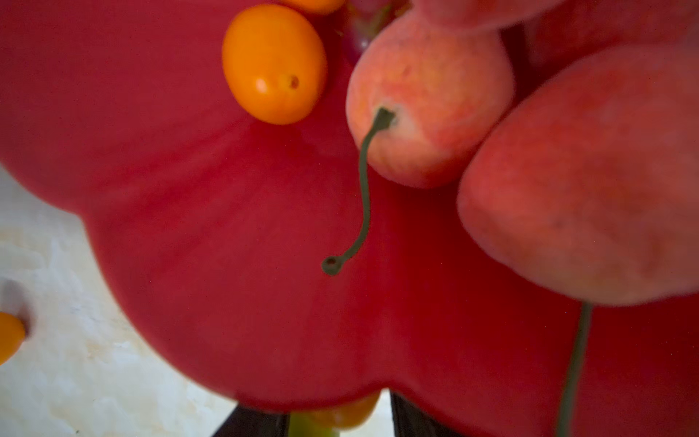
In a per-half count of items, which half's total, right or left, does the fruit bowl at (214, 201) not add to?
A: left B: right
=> B
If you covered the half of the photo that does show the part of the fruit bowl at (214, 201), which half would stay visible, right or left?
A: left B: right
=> B
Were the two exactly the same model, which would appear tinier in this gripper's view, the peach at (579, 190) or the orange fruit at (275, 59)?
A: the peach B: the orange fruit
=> B
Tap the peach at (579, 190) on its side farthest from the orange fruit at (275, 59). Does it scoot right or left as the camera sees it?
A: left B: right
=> A
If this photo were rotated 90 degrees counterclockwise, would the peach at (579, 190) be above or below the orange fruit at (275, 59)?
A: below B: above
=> B
